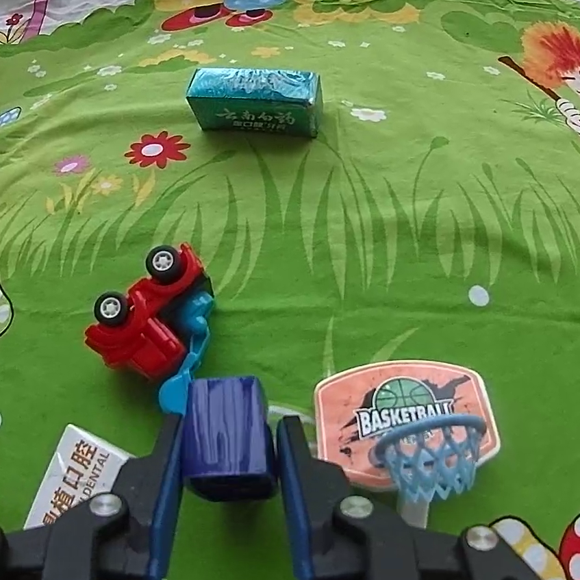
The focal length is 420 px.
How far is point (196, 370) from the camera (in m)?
0.171
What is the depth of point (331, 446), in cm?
13.2
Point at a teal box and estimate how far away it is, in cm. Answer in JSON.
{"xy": [274, 101], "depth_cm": 19.5}
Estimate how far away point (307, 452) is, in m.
0.099
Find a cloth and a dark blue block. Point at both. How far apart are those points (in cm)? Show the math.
Cloth: at (450, 222), depth ≈ 17.7 cm
Dark blue block: at (225, 432), depth ≈ 10.7 cm
Offset in the image plane ≈ 12.8 cm
Depth offset = 17.7 − 10.7 = 7.0 cm
Distance = √(offset in the image plane² + depth offset²) = √(12.8² + 7.0²) = 14.6 cm
